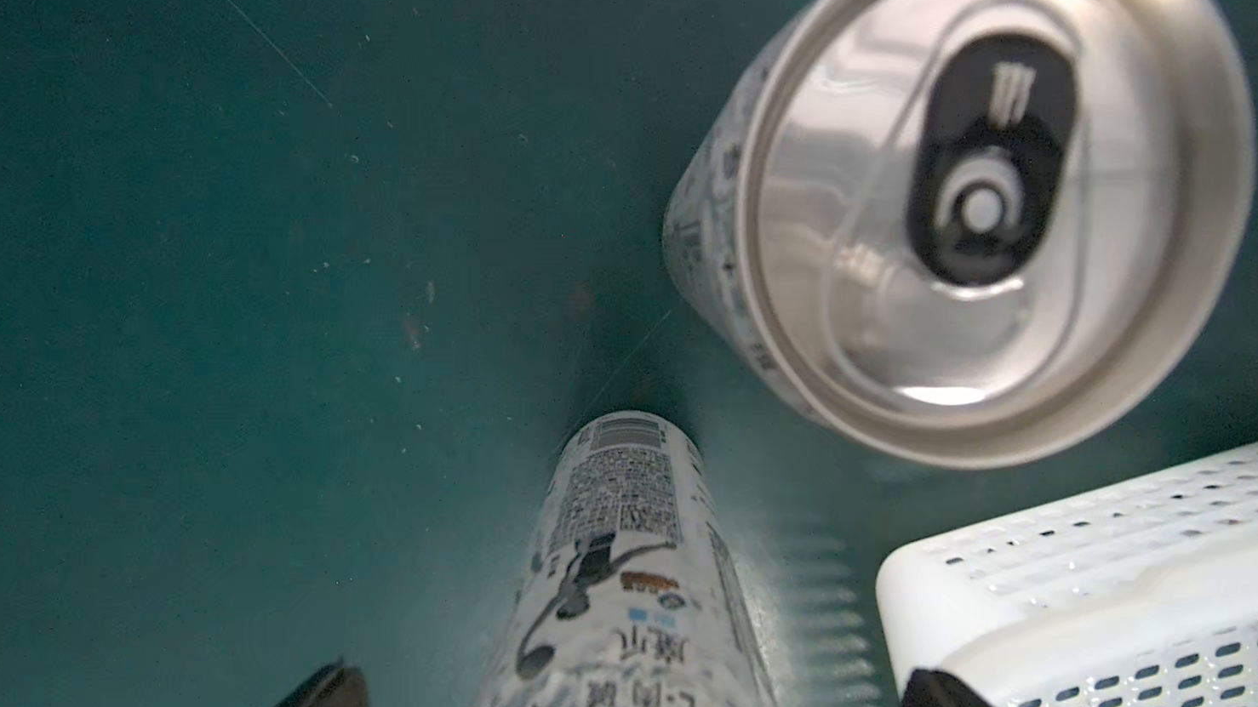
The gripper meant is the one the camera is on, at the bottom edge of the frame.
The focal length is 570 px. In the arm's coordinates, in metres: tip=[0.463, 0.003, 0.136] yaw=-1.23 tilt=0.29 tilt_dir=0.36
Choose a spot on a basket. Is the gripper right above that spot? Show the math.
Basket: pixel (1095, 606)
Going straight down, the gripper lands at: (638, 460)
Error right in the image ~ 0.092 m
Error up in the image ~ 0.003 m
Image right, in the arm's axes = (cos(yaw), sin(yaw)) = (cos(-1.23), sin(-1.23)) = (0.334, -0.942)
Image up, in the arm's axes = (-sin(yaw), cos(yaw)) = (0.942, 0.334)
Move = error right * image right + error up * image up = 0.092 * (0.334, -0.942) + 0.003 * (0.942, 0.334) = (0.034, -0.086) m
Goal = tip + move = (0.463, 0.003) + (0.034, -0.086) = (0.497, -0.083) m
Length of the move = sqrt(0.034**2 + (-0.086)**2) = 0.092 m
Lined up (within 0.02 m)? 0.092 >= 0.02, so no
